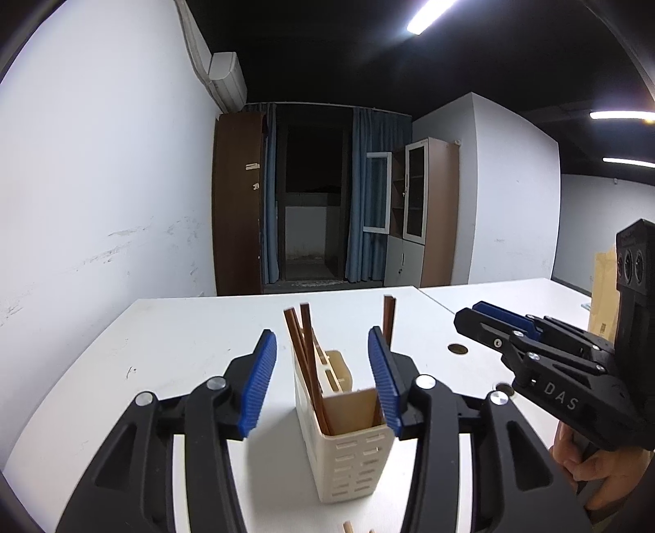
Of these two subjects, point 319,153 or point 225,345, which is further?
point 319,153

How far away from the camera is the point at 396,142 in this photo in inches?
117.02

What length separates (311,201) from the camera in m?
3.69

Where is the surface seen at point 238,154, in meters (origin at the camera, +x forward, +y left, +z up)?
(1.990, 0.767, 1.085)

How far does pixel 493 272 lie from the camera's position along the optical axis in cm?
217.2

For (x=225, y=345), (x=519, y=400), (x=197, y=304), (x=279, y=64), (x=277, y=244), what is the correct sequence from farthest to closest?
1. (x=277, y=244)
2. (x=279, y=64)
3. (x=197, y=304)
4. (x=225, y=345)
5. (x=519, y=400)

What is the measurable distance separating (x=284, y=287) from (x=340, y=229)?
1092 mm

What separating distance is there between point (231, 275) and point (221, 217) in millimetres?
564

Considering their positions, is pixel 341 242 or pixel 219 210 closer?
pixel 219 210

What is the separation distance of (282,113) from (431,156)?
198.8 centimetres

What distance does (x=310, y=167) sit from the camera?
3212 mm

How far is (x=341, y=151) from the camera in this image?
3.17 metres

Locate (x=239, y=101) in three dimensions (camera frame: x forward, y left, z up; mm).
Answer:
(2016, 867, 1781)

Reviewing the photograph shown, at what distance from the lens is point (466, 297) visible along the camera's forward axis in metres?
0.92

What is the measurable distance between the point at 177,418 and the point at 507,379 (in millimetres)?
626

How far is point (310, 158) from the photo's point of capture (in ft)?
10.39

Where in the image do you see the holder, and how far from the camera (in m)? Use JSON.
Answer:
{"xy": [347, 450], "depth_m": 0.188}

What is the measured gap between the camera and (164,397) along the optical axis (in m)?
0.38
